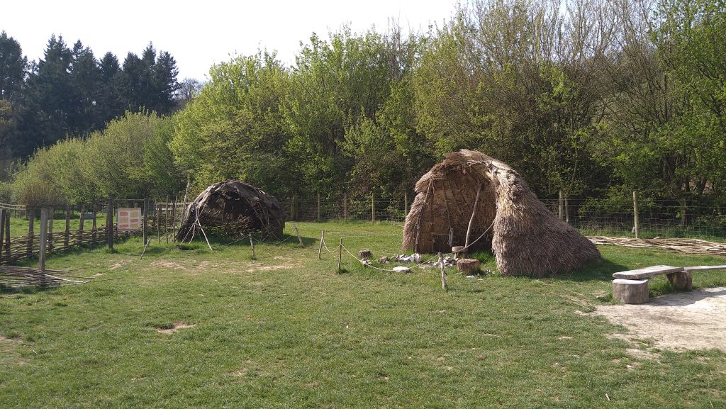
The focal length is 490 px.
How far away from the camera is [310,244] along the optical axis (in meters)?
16.7

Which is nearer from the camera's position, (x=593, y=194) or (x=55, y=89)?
(x=593, y=194)

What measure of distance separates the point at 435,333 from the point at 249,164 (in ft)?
70.1

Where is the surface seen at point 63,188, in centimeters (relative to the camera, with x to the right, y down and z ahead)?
(-2431, -127, 3997)

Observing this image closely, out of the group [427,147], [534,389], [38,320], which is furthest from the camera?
[427,147]

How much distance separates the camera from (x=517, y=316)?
727 centimetres

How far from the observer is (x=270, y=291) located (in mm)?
9516

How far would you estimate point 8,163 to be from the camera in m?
54.0

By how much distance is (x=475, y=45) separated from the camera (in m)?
20.4

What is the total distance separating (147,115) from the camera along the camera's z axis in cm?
4141

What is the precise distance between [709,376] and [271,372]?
4448mm

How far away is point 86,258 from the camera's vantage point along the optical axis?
13719 millimetres

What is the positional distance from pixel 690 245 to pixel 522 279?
6.90 metres

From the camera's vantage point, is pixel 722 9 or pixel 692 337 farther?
pixel 722 9

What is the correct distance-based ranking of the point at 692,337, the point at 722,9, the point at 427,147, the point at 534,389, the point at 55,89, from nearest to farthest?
1. the point at 534,389
2. the point at 692,337
3. the point at 722,9
4. the point at 427,147
5. the point at 55,89

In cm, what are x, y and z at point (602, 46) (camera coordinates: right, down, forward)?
(871, -574, 1788)

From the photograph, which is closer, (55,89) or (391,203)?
(391,203)

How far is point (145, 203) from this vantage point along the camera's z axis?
16062 millimetres

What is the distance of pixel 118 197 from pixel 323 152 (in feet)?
59.8

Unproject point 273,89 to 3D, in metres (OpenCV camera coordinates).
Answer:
(-5.20, -6.65, 28.53)

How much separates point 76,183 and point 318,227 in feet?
86.0

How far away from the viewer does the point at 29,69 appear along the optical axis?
211 feet

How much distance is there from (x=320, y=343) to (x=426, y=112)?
16.2 meters
